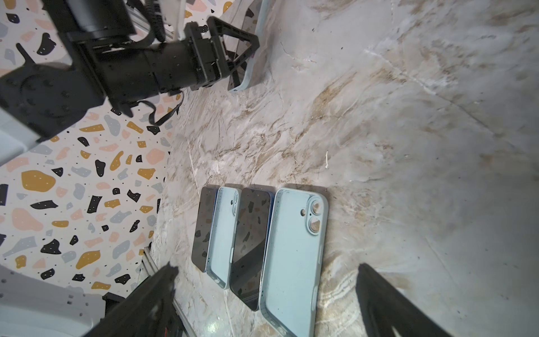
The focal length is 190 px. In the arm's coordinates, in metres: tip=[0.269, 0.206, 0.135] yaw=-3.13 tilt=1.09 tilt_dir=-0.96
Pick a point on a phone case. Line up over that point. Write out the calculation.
Phone case: pixel (227, 204)
Going straight down, the gripper lands at: (361, 258)
Error right in the picture ≈ -0.219 m
Error up in the picture ≈ 0.075 m
Picture right, in the arm's axes = (cos(yaw), sin(yaw)) = (cos(-3.13), sin(-3.13)) = (-1.000, -0.012)
Picture up, in the arm's axes = (-sin(yaw), cos(yaw)) = (0.012, -1.000)
Move = error right · picture right + error up · picture up = -0.219 · (-1.000, -0.012) + 0.075 · (0.012, -1.000) = (0.220, -0.072) m
Goal = tip + move = (0.269, 0.206) + (0.220, -0.072) = (0.489, 0.134) m
Length of the move = √(0.220² + (-0.072)²) = 0.231 m
Lined up before the move (within 0.02 m)? 0.231 ≥ 0.02, so no
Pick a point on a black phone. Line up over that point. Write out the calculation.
Black phone: pixel (255, 199)
Going straight down, the gripper lands at: (361, 258)
Error right in the picture ≈ -0.132 m
Error up in the picture ≈ 0.069 m
Picture right, in the arm's axes = (cos(yaw), sin(yaw)) = (cos(-3.13), sin(-3.13)) = (-1.000, -0.012)
Picture up, in the arm's axes = (-sin(yaw), cos(yaw)) = (0.012, -1.000)
Move = error right · picture right + error up · picture up = -0.132 · (-1.000, -0.012) + 0.069 · (0.012, -1.000) = (0.133, -0.067) m
Goal = tip + move = (0.269, 0.206) + (0.133, -0.067) = (0.402, 0.139) m
Length of the move = √(0.133² + (-0.067)²) = 0.149 m
Lined up before the move (within 0.02 m)? 0.149 ≥ 0.02, so no
